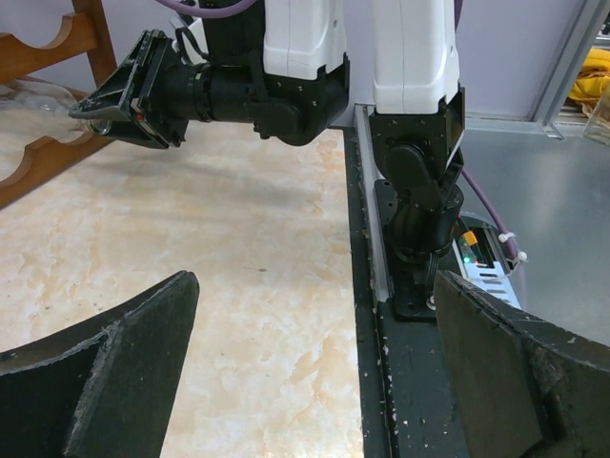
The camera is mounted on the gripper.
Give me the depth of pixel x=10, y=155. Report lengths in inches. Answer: Approximately 20.1 inches.
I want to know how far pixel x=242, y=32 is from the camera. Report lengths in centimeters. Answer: Approximately 35.1 centimeters.
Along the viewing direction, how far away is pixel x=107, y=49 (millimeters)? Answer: Approximately 484 millimeters.
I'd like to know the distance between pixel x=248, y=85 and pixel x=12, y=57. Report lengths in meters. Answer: Approximately 0.231 meters.
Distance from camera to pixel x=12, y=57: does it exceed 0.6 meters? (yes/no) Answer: No.
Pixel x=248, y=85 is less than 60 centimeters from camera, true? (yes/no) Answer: Yes.
